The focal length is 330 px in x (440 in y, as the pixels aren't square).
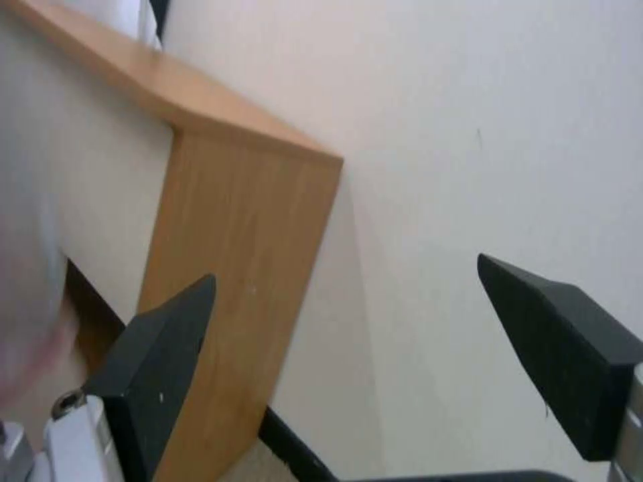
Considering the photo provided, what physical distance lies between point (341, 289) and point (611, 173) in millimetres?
378

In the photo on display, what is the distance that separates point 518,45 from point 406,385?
1.284ft

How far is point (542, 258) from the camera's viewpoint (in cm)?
41.0

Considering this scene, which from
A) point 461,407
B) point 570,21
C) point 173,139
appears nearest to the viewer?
point 173,139

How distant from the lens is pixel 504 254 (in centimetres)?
43.2

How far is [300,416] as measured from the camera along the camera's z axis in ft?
2.08

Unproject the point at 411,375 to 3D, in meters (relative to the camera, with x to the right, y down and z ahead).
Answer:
(0.141, 0.156, 0.513)

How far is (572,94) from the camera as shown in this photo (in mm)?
381

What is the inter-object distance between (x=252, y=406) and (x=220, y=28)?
1.841 feet

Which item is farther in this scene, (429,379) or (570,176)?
(429,379)

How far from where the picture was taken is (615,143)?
0.36 meters

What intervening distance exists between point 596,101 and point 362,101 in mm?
297

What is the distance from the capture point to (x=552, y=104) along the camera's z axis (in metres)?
0.39

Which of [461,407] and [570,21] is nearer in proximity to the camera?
[570,21]

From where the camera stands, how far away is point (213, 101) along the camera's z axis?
0.38 m

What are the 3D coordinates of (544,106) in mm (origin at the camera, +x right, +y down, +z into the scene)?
(273, -126, 396)

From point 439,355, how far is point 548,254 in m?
0.18

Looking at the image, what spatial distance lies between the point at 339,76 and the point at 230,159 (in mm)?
292

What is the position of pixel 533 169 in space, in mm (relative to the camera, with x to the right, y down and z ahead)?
(267, -69, 407)

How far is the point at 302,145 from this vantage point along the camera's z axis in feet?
1.39

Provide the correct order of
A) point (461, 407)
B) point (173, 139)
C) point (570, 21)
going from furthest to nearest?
point (461, 407), point (570, 21), point (173, 139)

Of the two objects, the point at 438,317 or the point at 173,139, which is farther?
the point at 438,317

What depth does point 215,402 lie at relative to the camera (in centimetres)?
45.6
